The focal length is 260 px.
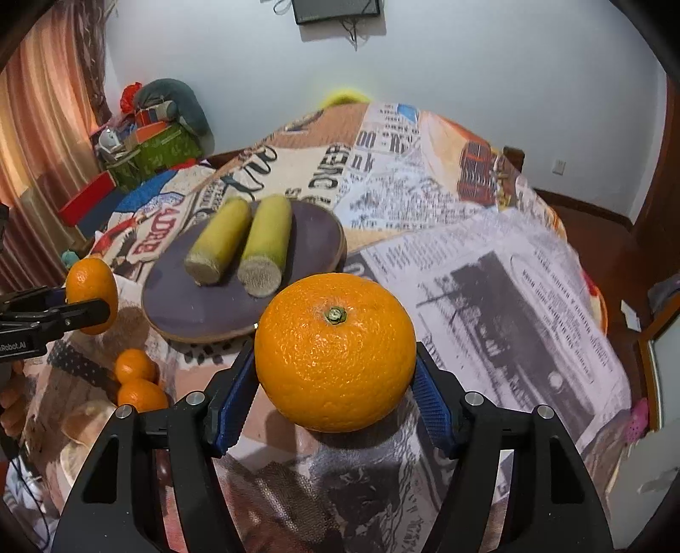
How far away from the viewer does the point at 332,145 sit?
397mm

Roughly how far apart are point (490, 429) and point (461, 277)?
150mm

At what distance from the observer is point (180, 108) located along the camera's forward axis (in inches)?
44.11

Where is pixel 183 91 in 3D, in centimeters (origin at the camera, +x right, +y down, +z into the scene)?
(-87.4, -111.8, 105.5)

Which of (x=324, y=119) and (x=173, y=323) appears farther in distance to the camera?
(x=324, y=119)

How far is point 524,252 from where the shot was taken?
0.198 meters

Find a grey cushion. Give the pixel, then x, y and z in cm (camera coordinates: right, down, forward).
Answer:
[187, 106], at (-86.3, -104.1, 112.6)

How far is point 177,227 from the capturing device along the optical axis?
30.4 centimetres

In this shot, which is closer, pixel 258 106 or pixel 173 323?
pixel 173 323

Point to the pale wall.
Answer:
[468,55]

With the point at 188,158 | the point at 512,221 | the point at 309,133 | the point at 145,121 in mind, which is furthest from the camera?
the point at 188,158

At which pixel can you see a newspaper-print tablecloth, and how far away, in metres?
(489,272), 0.189 metres

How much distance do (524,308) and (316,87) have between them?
4.586 ft

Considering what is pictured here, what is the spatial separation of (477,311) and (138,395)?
23.9 cm

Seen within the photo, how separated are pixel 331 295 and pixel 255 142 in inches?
64.33

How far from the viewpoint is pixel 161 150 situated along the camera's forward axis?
3.768 ft

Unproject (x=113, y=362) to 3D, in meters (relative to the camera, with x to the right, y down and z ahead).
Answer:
(-0.198, 0.073, 0.168)

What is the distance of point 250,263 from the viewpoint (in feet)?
0.599

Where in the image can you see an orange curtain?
[38, 128]

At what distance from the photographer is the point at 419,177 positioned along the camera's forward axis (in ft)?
1.056

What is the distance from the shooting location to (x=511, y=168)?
14.66 inches
